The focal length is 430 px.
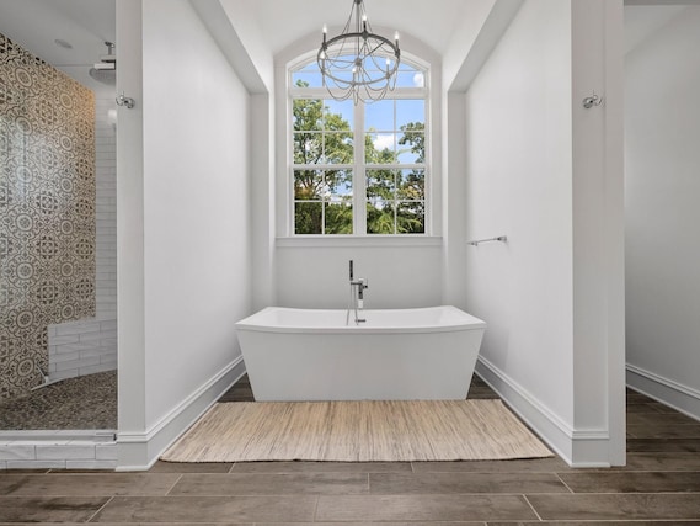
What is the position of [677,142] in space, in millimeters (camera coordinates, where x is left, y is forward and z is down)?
(-2049, 2651, -755)

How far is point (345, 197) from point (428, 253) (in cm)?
99

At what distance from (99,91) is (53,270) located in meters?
1.18

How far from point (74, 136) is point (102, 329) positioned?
131 centimetres

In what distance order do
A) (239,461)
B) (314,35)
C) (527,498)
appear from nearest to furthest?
(527,498) < (239,461) < (314,35)

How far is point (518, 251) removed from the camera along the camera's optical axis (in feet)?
8.81

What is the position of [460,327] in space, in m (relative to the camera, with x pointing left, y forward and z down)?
(-0.71, 2.74, 0.41)

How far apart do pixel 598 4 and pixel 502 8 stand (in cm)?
79

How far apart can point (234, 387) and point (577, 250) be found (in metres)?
2.51

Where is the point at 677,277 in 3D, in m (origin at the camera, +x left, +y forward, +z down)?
(-2.08, 2.69, 0.09)

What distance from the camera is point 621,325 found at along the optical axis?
1943 millimetres

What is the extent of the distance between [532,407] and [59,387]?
2892 mm

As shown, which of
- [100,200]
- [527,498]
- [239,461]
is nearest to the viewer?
[527,498]

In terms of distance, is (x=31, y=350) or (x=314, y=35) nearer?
(x=31, y=350)

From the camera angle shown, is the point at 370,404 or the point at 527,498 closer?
the point at 527,498

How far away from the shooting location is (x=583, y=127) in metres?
1.97

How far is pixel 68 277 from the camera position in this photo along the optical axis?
115 inches

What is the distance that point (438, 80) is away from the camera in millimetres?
4184

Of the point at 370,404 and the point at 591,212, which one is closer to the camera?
the point at 591,212

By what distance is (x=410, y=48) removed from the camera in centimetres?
415

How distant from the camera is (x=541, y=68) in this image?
230 centimetres

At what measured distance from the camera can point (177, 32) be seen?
2.37m

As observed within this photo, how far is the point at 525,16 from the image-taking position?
8.30 ft
